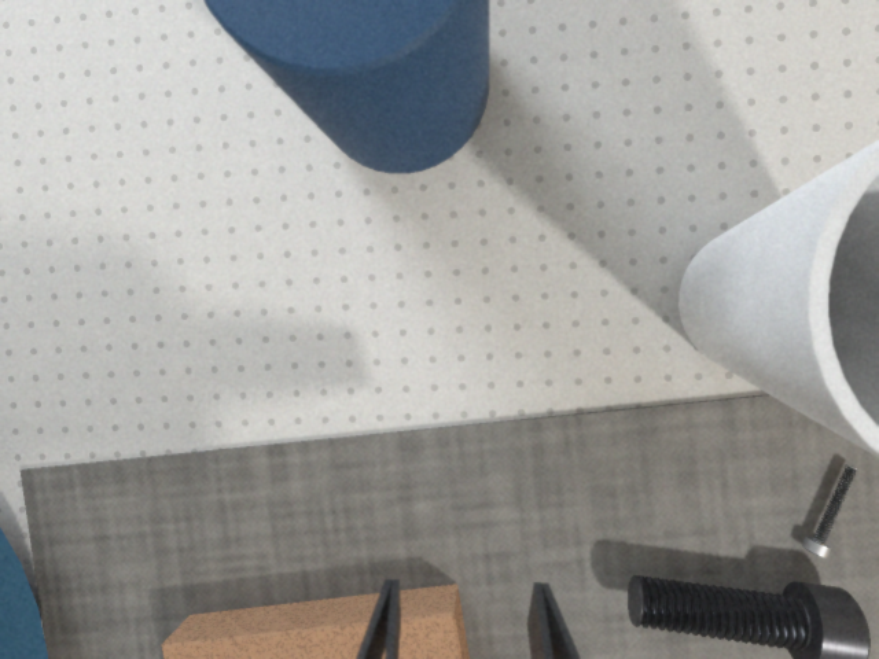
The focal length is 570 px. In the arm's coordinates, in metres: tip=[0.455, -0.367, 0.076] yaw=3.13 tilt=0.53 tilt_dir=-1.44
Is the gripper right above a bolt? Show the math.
Bolt: at (756, 615)
Spot straight below the gripper: (474, 488)
Gap right in the image: about 0.088 m
Gap up in the image: about -0.030 m
Image right, in the arm's axes = (cos(yaw), sin(yaw)) = (cos(3.13), sin(3.13)) = (-1.000, 0.012)
Image up, in the arm's axes = (-sin(yaw), cos(yaw)) = (-0.012, -1.000)
Move = gap right * image right + gap up * image up = 0.088 * (-1.000, 0.012) + (-0.030) * (-0.012, -1.000) = (-0.088, 0.031) m
New position = tip + move = (0.455, -0.367) + (-0.088, 0.031) = (0.367, -0.336) m
Length of the move = sqrt((-0.088)^2 + 0.031^2) = 0.093 m
Lined up (within 0.02 m)? 0.093 >= 0.02, so no
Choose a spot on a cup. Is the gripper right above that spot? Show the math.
Cup: at (783, 299)
Spot straight below the gripper: (474, 488)
Gap right in the image: about 0.058 m
Gap up in the image: about 0.067 m
Image right, in the arm's axes = (cos(yaw), sin(yaw)) = (cos(3.13), sin(3.13)) = (-1.000, 0.012)
Image up, in the arm's axes = (-sin(yaw), cos(yaw)) = (-0.012, -1.000)
Move = gap right * image right + gap up * image up = 0.058 * (-1.000, 0.012) + 0.067 * (-0.012, -1.000) = (-0.059, -0.066) m
New position = tip + move = (0.455, -0.367) + (-0.059, -0.066) = (0.396, -0.433) m
Length of the move = sqrt((-0.059)^2 + (-0.066)^2) = 0.089 m
Lined up (within 0.02 m)? 0.089 >= 0.02, so no
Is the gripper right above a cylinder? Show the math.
Cylinder: at (374, 70)
Spot straight below the gripper: (474, 488)
Gap right in the image: about -0.020 m
Gap up in the image: about 0.111 m
Image right, in the arm's axes = (cos(yaw), sin(yaw)) = (cos(3.13), sin(3.13)) = (-1.000, 0.012)
Image up, in the arm's axes = (-sin(yaw), cos(yaw)) = (-0.012, -1.000)
Move = gap right * image right + gap up * image up = -0.020 * (-1.000, 0.012) + 0.111 * (-0.012, -1.000) = (0.019, -0.111) m
New position = tip + move = (0.455, -0.367) + (0.019, -0.111) = (0.474, -0.478) m
Length of the move = sqrt(0.019^2 + (-0.111)^2) = 0.113 m
Lined up (within 0.02 m)? 0.113 >= 0.02, so no
